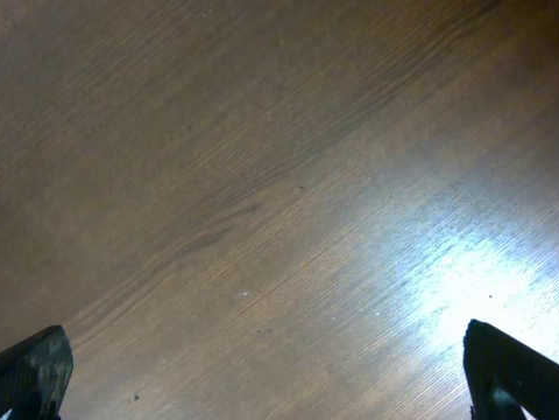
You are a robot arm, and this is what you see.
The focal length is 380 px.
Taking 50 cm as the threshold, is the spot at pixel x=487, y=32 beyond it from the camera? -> no
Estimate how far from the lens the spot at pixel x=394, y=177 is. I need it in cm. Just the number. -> 38.0
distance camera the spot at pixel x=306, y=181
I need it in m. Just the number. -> 0.372
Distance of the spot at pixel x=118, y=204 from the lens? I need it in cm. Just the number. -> 35.6
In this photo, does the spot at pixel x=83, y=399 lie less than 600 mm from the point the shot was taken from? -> yes
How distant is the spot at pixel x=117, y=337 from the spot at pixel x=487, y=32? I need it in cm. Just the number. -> 47.0
